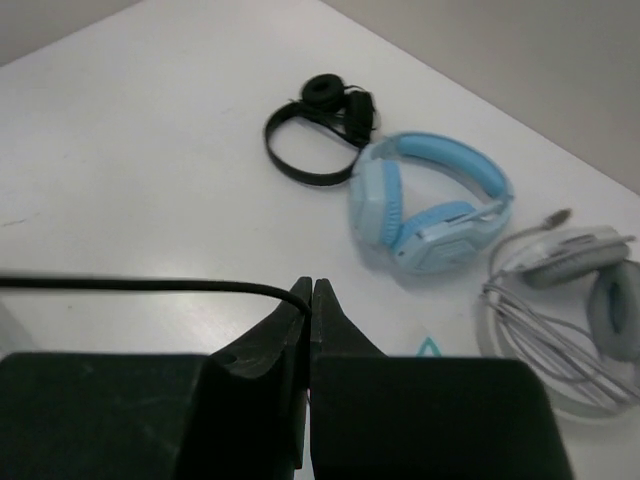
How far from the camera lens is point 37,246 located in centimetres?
46.3

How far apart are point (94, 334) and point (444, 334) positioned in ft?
1.28

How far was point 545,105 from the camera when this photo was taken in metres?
0.60

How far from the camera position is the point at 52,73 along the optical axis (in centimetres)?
59.4

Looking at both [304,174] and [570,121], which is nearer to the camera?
[304,174]

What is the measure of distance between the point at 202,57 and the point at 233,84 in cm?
8.2

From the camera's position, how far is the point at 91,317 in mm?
430

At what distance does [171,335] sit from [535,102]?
612mm

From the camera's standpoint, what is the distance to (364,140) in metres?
0.55

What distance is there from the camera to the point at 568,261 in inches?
16.73

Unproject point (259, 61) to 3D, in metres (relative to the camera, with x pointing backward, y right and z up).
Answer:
(-0.650, -0.115, 0.292)

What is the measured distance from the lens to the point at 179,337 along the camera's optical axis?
428 mm

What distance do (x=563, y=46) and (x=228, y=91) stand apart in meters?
0.48

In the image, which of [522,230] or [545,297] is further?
[522,230]

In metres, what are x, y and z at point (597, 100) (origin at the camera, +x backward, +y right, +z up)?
(-0.545, 0.377, 0.192)

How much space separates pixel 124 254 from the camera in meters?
0.47

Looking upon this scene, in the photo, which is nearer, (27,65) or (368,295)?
(368,295)
